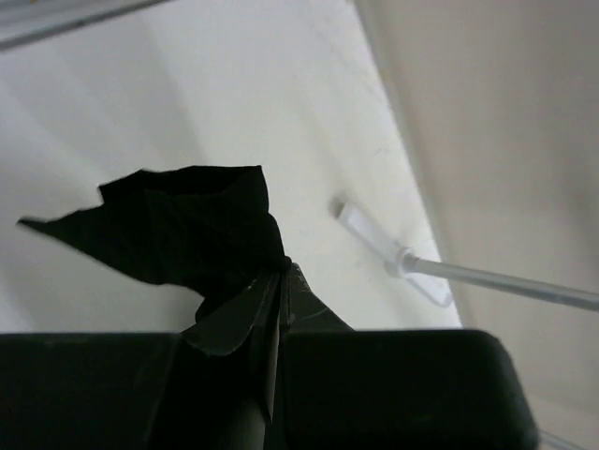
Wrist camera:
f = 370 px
Input: Now determine: the point at x=503, y=217 or the point at x=322, y=159, which is farther from the camera? Return JSON.
Output: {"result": "point at x=503, y=217"}
Input: Taking depth into account, what's the distance between the point at x=503, y=217 and the point at x=519, y=76 in metres? Return JSON.
Output: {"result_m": 0.24}
Input: Distance of the point at x=519, y=76 from the lens in metres? Return JSON.
Output: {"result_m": 0.50}
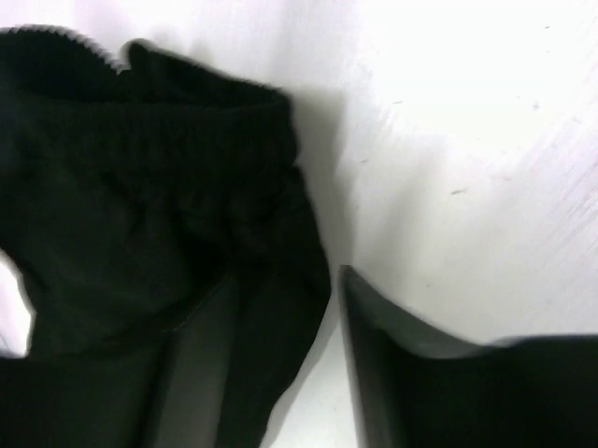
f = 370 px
Input: Now determine: the point at x=344, y=242 or the point at x=550, y=76, which is farther from the camera? Return JSON.
Output: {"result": "point at x=344, y=242"}
Input: Taking depth into account, what's the distance between the point at x=147, y=402 and the point at x=344, y=242 in metres? Return JSON.
Output: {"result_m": 0.13}
Input: Distance of the point at x=416, y=192 from the lens in metres? Return JSON.
Output: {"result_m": 0.15}
